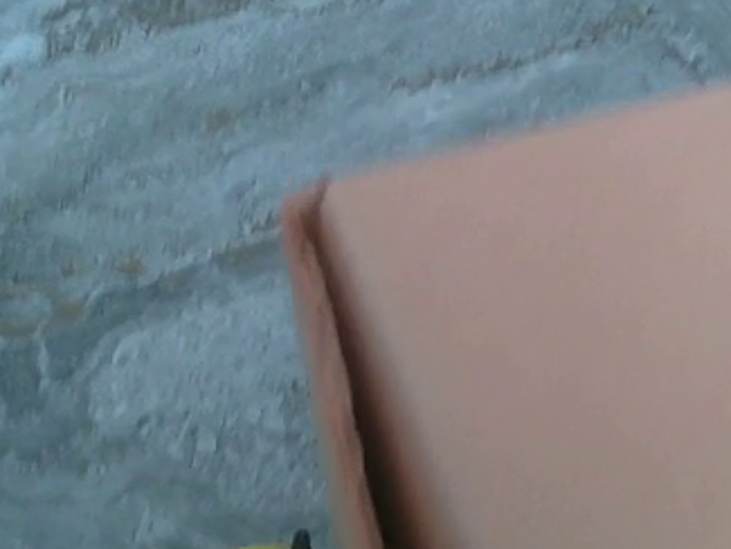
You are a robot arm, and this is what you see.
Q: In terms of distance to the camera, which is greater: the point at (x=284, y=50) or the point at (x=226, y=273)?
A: point at (x=284, y=50)
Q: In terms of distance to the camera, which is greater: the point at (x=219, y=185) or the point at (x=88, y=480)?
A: point at (x=219, y=185)
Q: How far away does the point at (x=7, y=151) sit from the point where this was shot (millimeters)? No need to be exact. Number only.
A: 214
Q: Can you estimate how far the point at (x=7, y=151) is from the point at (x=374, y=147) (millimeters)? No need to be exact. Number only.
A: 89
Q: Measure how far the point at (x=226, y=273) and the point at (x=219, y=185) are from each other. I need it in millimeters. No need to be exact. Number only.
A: 26
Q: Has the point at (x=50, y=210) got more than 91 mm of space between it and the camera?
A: Yes
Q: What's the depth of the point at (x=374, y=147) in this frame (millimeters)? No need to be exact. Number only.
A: 212
